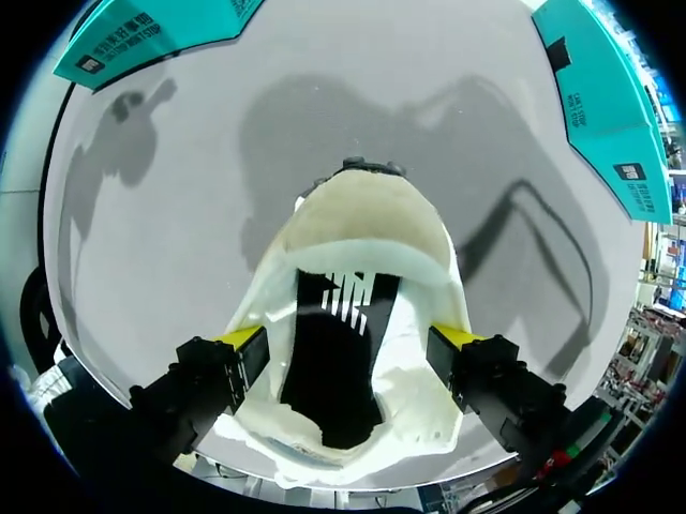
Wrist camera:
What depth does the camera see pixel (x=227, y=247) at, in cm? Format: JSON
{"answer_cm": 16.5}
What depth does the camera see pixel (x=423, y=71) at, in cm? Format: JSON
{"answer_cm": 15.0}
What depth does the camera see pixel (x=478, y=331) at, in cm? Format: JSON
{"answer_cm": 18.1}
